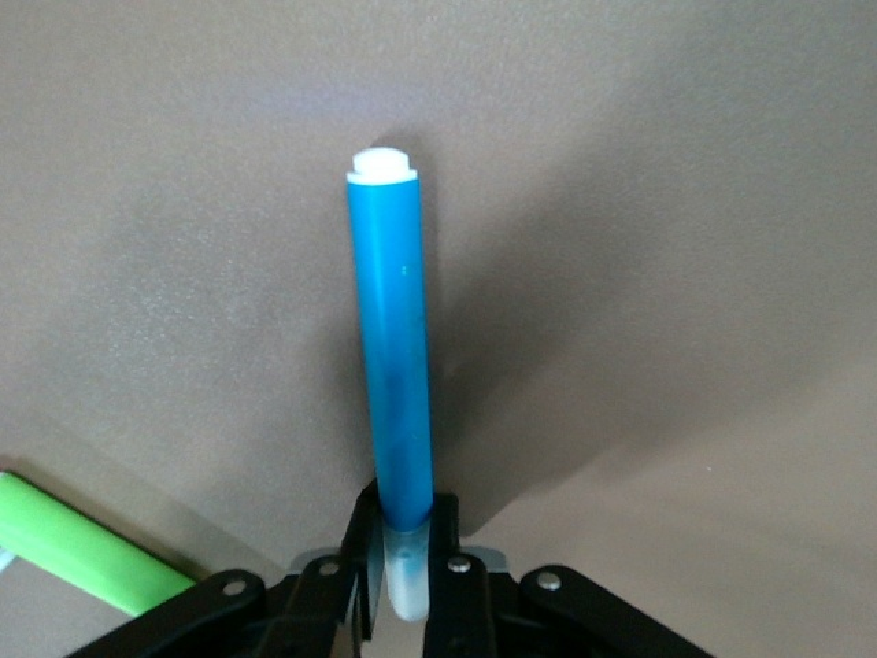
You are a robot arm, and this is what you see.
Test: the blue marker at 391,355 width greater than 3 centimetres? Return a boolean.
False

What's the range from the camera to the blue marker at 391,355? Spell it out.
Twelve centimetres.

